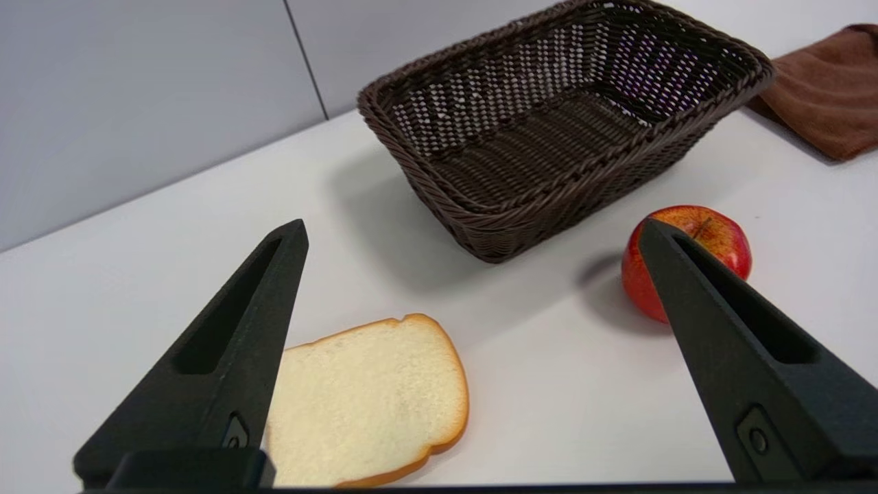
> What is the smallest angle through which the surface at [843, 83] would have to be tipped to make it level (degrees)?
Around 6°.
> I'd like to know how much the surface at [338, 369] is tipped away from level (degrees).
Around 1°.
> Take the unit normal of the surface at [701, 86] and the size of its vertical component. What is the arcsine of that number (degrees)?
Around 8°.
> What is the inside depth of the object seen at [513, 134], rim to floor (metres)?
Around 0.095 m.
